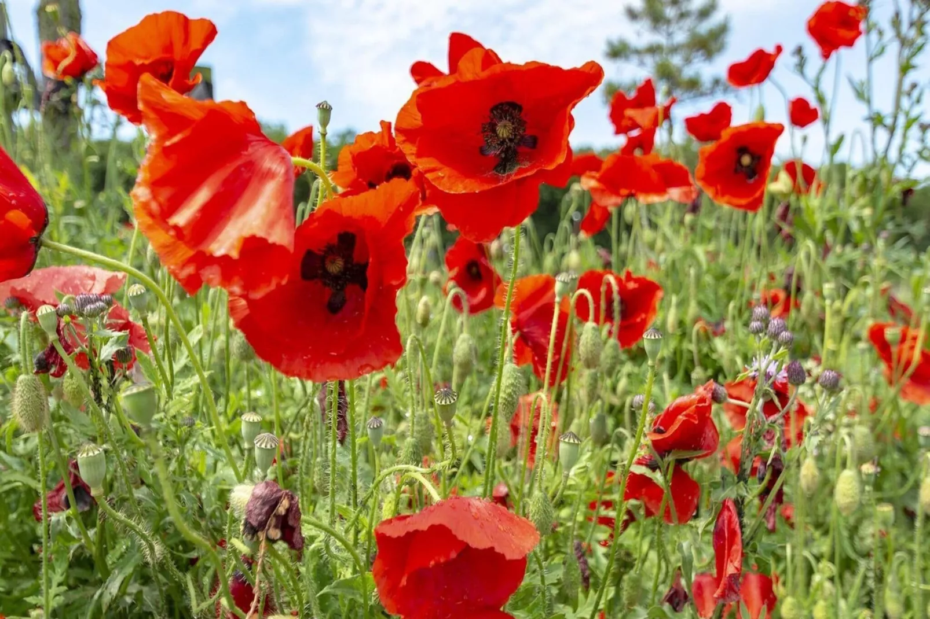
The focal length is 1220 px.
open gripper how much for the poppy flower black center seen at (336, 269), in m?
About 0.026 m
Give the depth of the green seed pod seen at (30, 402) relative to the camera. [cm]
About 40.3 cm
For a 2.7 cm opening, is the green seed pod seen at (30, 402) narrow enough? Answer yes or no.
Yes
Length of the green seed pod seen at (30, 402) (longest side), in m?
About 0.019 m
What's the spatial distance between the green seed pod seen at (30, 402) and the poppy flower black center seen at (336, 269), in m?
About 0.111 m
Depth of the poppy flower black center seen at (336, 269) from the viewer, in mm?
About 401 mm
